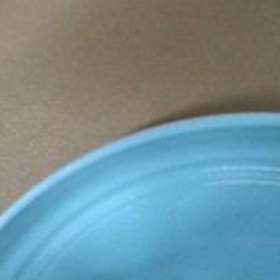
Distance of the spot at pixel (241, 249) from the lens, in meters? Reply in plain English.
The estimated depth of the spot at pixel (241, 249) from the camera is 0.161 m.
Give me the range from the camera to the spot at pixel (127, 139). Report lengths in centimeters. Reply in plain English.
The camera sees the spot at pixel (127, 139) at a depth of 13.8 cm.
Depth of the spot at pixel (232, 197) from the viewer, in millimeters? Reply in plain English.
The spot at pixel (232, 197) sits 157 mm from the camera.
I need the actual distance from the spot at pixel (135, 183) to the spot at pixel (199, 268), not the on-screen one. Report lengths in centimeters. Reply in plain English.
The straight-line distance between the spot at pixel (135, 183) and the spot at pixel (199, 268) is 3.5 cm.
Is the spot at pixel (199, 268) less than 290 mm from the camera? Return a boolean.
true
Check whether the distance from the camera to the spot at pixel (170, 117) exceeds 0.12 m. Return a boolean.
true
